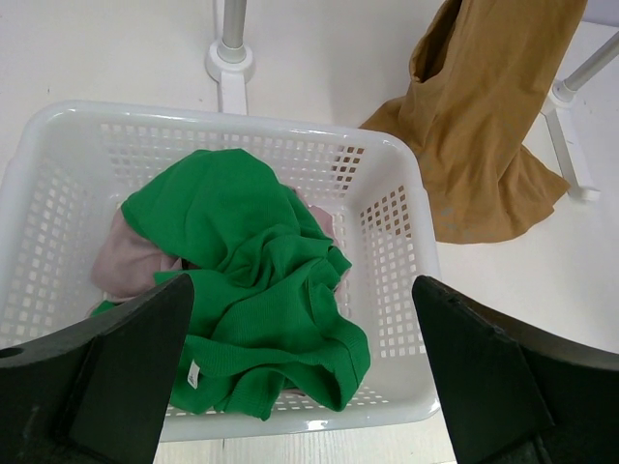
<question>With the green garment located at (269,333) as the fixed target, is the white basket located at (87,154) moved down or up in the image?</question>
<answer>Down.</answer>
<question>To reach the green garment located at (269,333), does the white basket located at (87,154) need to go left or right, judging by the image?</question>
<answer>Right.</answer>
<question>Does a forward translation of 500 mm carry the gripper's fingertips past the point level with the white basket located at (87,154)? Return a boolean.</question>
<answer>True</answer>
